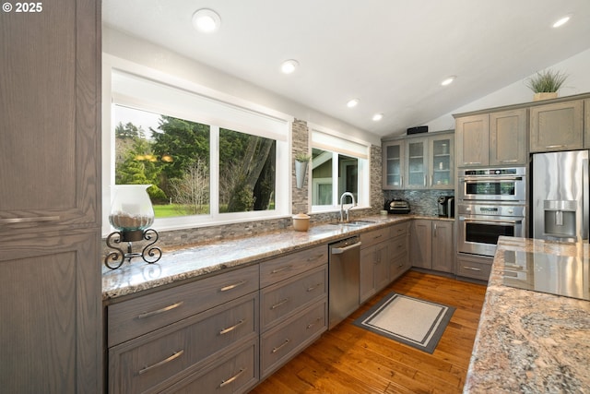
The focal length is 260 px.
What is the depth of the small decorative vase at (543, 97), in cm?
332.0
